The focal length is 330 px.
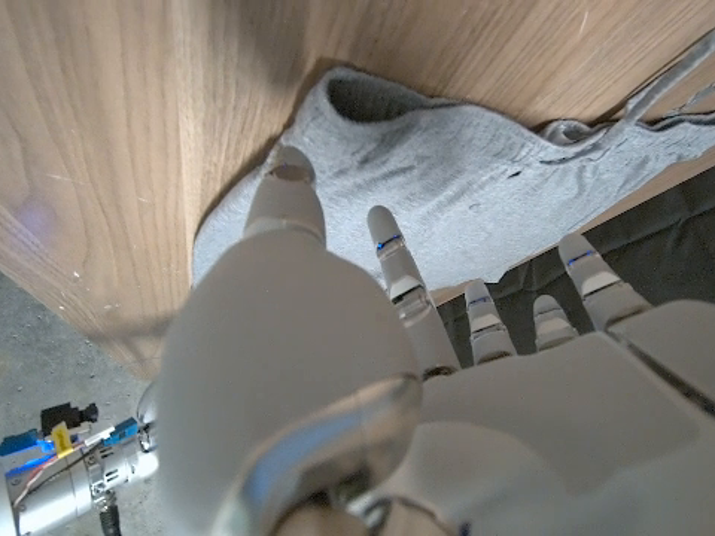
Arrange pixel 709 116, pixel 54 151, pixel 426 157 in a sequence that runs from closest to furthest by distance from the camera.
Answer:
pixel 54 151, pixel 426 157, pixel 709 116

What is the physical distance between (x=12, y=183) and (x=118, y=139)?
6.0cm

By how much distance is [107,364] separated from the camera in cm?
79.2

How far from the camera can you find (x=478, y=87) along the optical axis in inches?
7.29

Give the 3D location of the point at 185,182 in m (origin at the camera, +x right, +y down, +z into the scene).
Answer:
(-0.099, -0.046, 0.212)

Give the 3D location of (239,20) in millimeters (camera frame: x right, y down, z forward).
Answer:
(-43, -84, 134)

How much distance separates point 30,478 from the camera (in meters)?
0.31

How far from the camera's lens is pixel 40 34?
129mm

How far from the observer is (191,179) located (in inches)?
8.27

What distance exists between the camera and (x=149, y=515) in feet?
2.40

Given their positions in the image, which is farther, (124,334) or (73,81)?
(124,334)

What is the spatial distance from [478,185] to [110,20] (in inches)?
8.99

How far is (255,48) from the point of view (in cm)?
14.4

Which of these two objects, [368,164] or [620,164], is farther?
[620,164]

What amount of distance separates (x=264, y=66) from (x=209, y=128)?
45mm

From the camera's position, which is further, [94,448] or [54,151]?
[94,448]

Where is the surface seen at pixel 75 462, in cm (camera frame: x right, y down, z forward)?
(-24.9, 16.1, 32.5)

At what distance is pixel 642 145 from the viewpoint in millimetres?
258

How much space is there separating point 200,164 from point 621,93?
0.909 feet

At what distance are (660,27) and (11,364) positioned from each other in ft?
3.51

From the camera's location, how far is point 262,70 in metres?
0.15

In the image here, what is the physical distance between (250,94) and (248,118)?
1.5cm

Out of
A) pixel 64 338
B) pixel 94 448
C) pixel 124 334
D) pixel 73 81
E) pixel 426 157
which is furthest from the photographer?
pixel 64 338
